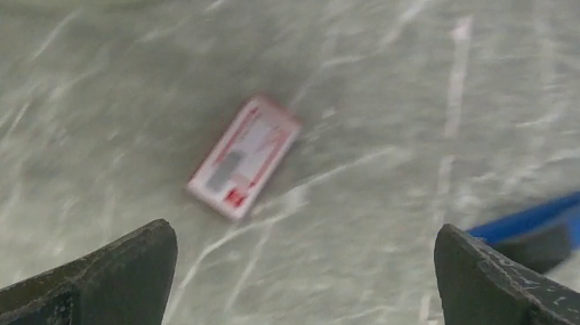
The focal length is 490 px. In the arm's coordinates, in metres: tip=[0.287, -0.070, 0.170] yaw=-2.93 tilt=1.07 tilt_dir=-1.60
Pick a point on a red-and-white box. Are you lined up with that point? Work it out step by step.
Red-and-white box: pixel (244, 157)
Where the gripper would land if it went straight down: (203, 233)
Error right in the picture ≈ 0.020 m
Error up in the picture ≈ 0.045 m
Picture right, in the arm's axes = (cos(yaw), sin(yaw)) = (cos(-2.93), sin(-2.93)) = (-0.978, -0.210)
Picture up, in the arm's axes = (-sin(yaw), cos(yaw)) = (0.210, -0.978)
Move = error right · picture right + error up · picture up = 0.020 · (-0.978, -0.210) + 0.045 · (0.210, -0.978) = (-0.010, -0.048) m
Goal = tip + move = (0.287, -0.070) + (-0.010, -0.048) = (0.277, -0.118) m
Distance to move = √((-0.010)² + (-0.048)²) = 0.049 m
Lined up (within 0.02 m)? 0.049 ≥ 0.02, so no
